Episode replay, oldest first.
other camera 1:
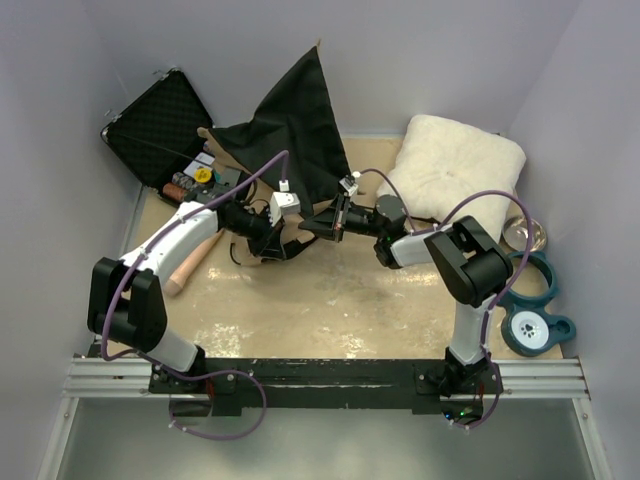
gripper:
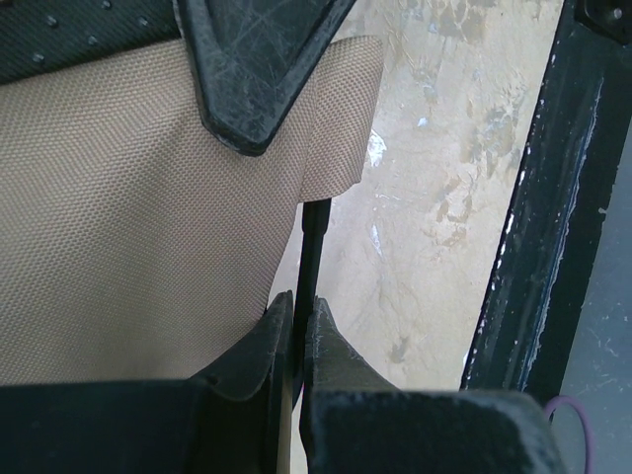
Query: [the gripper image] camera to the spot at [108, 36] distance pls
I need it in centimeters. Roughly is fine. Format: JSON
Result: {"answer_cm": 7}
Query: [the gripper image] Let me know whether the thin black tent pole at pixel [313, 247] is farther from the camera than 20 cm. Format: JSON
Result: {"answer": false}
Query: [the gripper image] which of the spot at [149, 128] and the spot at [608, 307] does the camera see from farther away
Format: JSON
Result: {"answer": "spot at [608, 307]"}
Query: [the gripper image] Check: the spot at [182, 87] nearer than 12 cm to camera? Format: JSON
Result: {"answer": true}
